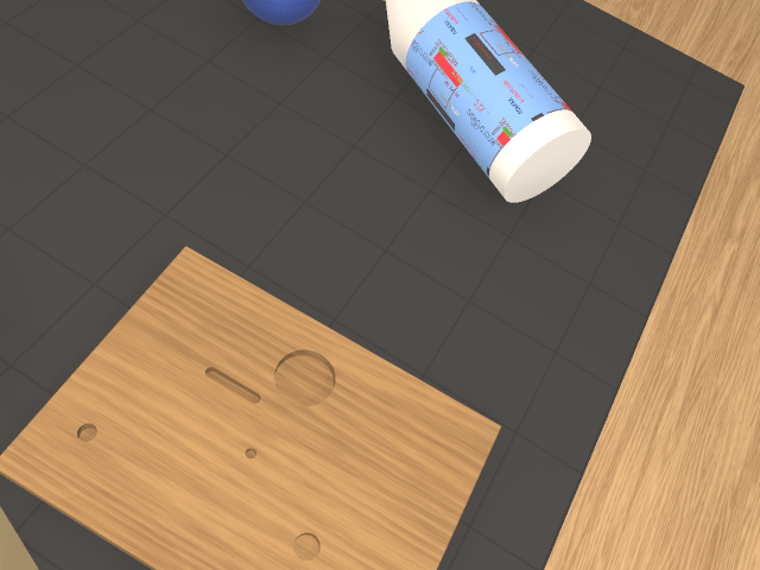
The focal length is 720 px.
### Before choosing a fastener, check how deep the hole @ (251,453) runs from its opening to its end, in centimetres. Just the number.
0.4

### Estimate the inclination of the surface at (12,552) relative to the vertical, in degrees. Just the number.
90

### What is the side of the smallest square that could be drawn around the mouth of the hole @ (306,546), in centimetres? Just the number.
1.1

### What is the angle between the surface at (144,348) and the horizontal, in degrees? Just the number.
0

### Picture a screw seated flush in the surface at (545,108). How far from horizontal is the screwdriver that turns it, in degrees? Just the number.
87

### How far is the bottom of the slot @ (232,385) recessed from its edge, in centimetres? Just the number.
0.5

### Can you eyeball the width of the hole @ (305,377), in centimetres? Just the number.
2.9

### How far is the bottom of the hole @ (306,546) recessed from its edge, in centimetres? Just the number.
0.4

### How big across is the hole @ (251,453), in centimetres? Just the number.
0.5

